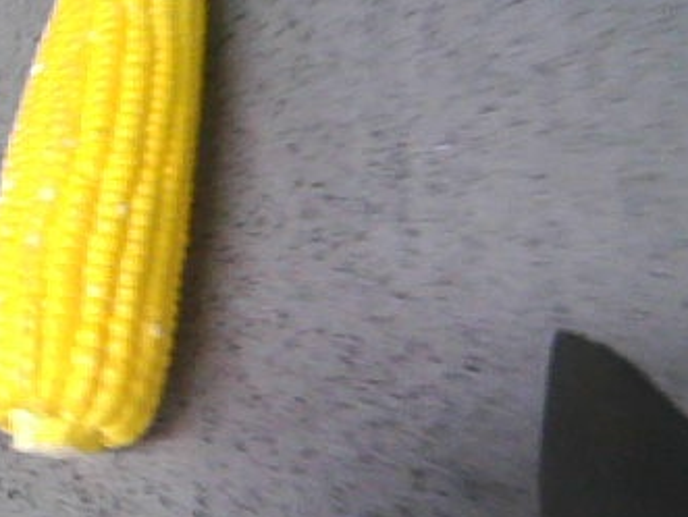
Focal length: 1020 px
### Checking: how far is point (676, 17) from my camera right now? Answer in inches. No need to be exact. Just the number.
12

### From where this photo was taken, how far away is point (321, 152)? Answer in inches. No need to be exact. Just the number.
12

### Where along the depth axis is point (254, 239), counting from the camera? Answer in inches. No need to be exact. Just the number.
11

### what depth is point (96, 383) at
Answer in inches. No need to be exact. Just the number.
9

### Compute the depth of point (254, 426) in camera coordinates. Answer in inches. No need to be exact. Just the number.
11

### Could you estimate how far point (281, 165) is from the camera? Answer in inches. No need to be exact. Just the number.
12

### How far does point (676, 17) sit from point (96, 383)? Answer in inches. No need to be exact. Just the number.
7

### What's the distance to point (75, 30) from the camera position? Answer in inches. No need to be exact. Just the number.
11

